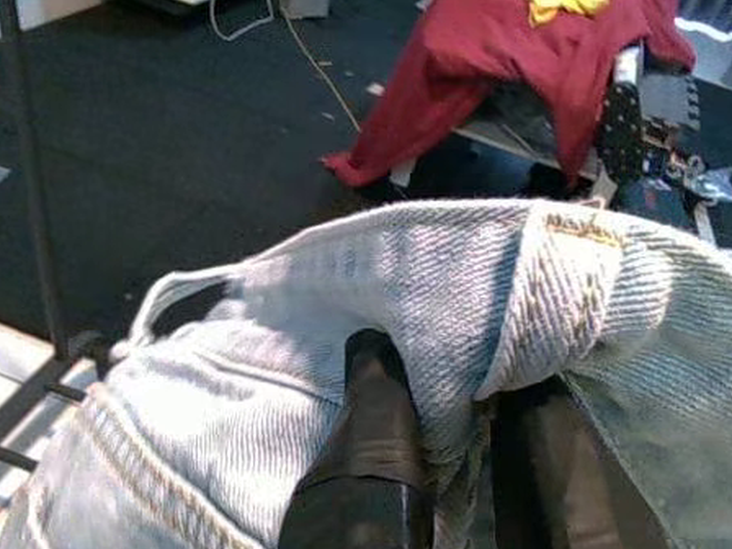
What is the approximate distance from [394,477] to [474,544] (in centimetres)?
3.8

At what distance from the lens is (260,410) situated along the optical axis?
0.355ft

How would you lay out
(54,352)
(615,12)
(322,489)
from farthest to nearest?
(615,12)
(54,352)
(322,489)

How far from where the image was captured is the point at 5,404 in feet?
2.51

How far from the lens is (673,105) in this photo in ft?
3.66

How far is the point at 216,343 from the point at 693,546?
85 millimetres

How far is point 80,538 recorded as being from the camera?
110 millimetres

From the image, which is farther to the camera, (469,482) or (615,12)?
(615,12)

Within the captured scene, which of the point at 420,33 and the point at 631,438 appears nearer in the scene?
the point at 631,438

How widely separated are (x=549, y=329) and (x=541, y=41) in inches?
45.97

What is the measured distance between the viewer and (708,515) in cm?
8.5

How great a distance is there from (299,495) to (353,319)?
3.3cm

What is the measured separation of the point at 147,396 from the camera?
4.69 inches

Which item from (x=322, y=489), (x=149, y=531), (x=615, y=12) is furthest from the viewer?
(x=615, y=12)

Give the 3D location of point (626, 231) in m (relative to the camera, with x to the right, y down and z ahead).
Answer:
(0.030, -0.005, 0.075)

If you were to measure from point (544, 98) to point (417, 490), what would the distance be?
1.12 m

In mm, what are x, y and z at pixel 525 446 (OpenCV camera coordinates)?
(18, 20, 73)

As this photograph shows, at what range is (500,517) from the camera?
0.260 ft

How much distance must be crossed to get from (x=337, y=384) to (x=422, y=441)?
30 mm

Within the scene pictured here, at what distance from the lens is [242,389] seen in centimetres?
11.3

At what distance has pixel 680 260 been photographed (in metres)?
0.07

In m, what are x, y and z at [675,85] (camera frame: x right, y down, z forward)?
(0.558, -0.339, 1.174)

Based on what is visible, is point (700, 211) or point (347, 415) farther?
point (700, 211)
